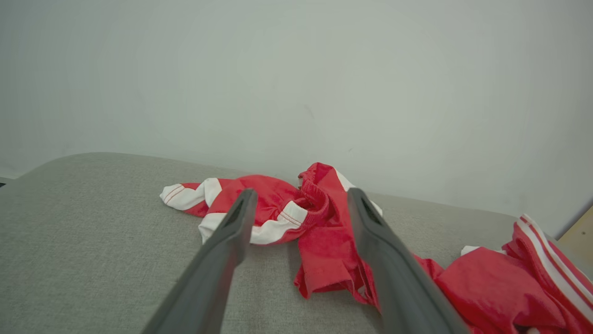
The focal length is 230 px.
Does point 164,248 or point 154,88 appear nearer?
point 164,248

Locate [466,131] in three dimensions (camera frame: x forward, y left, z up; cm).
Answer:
(69.8, -53.5, 9.6)

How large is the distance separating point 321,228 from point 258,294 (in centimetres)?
7.9

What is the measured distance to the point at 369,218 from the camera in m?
0.085

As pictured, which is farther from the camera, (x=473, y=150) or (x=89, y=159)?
(x=473, y=150)

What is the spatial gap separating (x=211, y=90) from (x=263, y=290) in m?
0.474

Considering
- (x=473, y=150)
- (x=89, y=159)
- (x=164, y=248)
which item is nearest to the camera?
(x=164, y=248)

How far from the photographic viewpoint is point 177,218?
250 mm

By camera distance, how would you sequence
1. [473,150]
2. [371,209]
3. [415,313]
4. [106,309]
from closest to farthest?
[415,313]
[371,209]
[106,309]
[473,150]

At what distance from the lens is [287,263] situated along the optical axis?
0.229 m

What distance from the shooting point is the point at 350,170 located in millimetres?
703

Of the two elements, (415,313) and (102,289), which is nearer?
(415,313)

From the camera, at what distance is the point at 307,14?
49.5 centimetres

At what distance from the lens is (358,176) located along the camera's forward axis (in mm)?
720

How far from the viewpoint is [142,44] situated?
18.60 inches

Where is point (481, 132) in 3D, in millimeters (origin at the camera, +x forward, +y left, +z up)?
(710, -593, 92)

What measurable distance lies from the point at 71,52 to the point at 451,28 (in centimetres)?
88.2

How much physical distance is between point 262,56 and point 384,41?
297 mm

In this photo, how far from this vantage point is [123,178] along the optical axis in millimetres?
294

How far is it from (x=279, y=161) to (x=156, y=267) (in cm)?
47.2

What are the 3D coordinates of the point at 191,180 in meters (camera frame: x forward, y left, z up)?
(0.325, 0.151, -0.028)

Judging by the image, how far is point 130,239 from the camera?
8.37 inches

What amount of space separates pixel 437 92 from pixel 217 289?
73.4 cm
